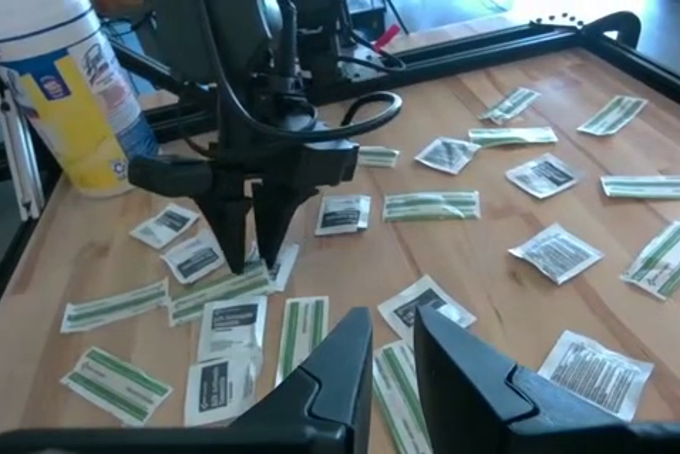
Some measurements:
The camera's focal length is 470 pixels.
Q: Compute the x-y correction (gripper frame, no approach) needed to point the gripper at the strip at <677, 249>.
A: right 23.8 cm / down 6.9 cm
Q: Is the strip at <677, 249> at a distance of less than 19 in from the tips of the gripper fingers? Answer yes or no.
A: yes
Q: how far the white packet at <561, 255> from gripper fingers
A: 30.2 cm
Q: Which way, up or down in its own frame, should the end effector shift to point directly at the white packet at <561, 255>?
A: down
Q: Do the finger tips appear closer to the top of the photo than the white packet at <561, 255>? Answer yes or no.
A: no
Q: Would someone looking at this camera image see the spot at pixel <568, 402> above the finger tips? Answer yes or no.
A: no
